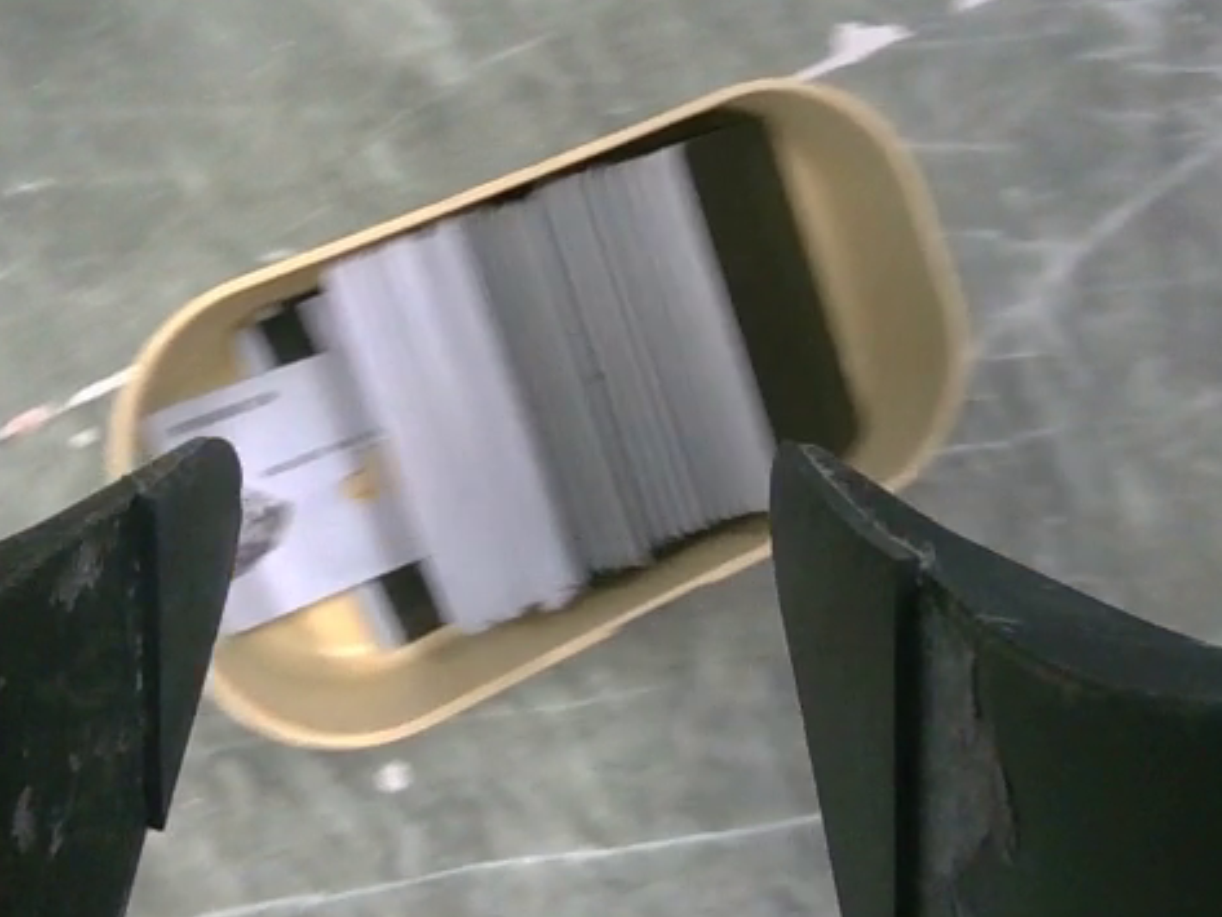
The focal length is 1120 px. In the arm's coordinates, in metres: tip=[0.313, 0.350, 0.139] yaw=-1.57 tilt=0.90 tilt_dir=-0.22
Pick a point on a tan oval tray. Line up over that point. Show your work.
Tan oval tray: pixel (337, 693)
Going straight down, the gripper lands at: (418, 421)
Offset right in the picture ~ -0.014 m
Offset up in the picture ~ -0.064 m
Picture right, in the arm's axes = (cos(yaw), sin(yaw)) = (cos(-1.57), sin(-1.57)) = (0.001, -1.000)
Picture up, in the arm's axes = (-sin(yaw), cos(yaw)) = (1.000, 0.001)
Move = offset right * picture right + offset up * picture up = -0.014 * (0.001, -1.000) + (-0.064) * (1.000, 0.001) = (-0.064, 0.014) m
Goal = tip + move = (0.313, 0.350) + (-0.064, 0.014) = (0.249, 0.364) m
Length of the move = sqrt((-0.064)**2 + 0.014**2) = 0.066 m
Lined up to begin with (within 0.02 m)? 0.066 >= 0.02, so no
